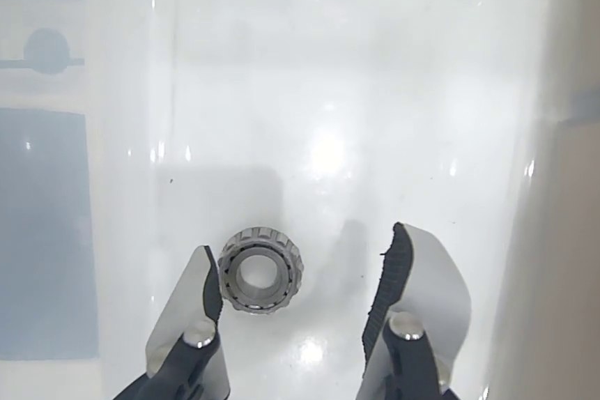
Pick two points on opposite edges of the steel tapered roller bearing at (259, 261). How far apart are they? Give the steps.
Real size: about 3.8 cm
Opposite edges: (255, 227), (267, 313)
Size in the image = sqrt((267 - 255)^2 + (313 - 227)^2) = 87 px
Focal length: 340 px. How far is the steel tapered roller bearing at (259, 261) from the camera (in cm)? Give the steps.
Distance = focal length * real size / size in the image = 340 * 3.8 / 87 = 14.9 cm
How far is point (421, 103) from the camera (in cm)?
14.1
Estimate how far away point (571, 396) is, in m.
0.125
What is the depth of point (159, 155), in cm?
14.6
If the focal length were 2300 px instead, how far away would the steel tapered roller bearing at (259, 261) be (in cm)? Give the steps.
Distance = focal length * real size / size in the image = 2300 * 3.8 / 87 = 100.5 cm
